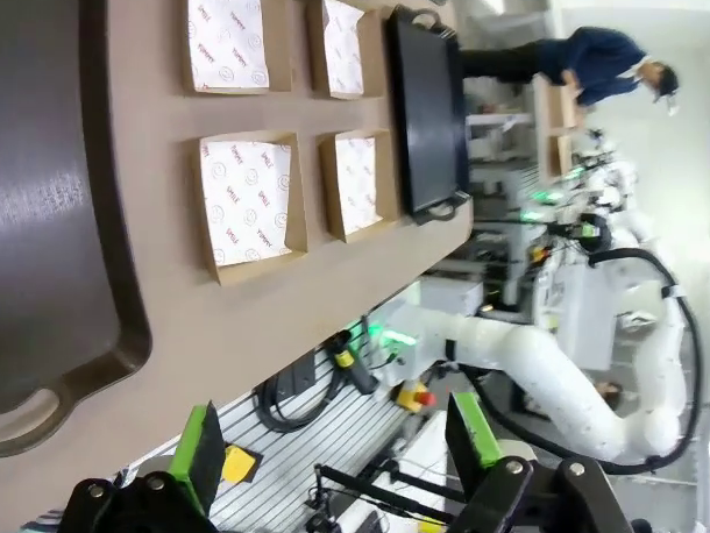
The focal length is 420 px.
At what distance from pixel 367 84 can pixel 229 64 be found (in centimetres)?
25.9

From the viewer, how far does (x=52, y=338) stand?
10.91 inches

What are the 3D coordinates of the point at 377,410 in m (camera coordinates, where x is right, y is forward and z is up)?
(0.056, 1.001, -0.355)

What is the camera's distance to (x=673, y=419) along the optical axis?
621mm

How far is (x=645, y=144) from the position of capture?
134.56 inches

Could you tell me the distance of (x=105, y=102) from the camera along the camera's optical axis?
27.0 centimetres

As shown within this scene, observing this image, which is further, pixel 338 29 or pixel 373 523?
pixel 373 523

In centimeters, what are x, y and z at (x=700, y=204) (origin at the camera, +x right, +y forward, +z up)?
(347.9, 319.6, 62.9)

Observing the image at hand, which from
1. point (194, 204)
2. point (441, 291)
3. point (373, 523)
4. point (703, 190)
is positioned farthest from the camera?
point (703, 190)

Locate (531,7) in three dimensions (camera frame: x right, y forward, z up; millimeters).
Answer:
(1577, 3035, 2310)

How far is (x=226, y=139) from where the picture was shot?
40.4 centimetres

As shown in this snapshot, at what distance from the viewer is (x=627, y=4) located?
283.6 centimetres

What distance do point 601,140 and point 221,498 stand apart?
445.5cm

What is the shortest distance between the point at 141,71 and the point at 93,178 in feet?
0.355

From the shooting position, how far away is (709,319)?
10.791ft

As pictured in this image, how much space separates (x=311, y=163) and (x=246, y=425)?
1.435 ft

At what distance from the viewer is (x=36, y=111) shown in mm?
241

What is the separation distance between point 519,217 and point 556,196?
0.620m

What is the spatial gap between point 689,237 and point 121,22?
473.0 centimetres

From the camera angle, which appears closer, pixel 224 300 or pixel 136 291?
pixel 136 291

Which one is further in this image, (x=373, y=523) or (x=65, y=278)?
(x=373, y=523)

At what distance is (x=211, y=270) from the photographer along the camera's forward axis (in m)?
0.403

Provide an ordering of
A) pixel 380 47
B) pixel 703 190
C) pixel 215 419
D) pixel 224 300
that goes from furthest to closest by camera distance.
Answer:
pixel 703 190, pixel 380 47, pixel 224 300, pixel 215 419
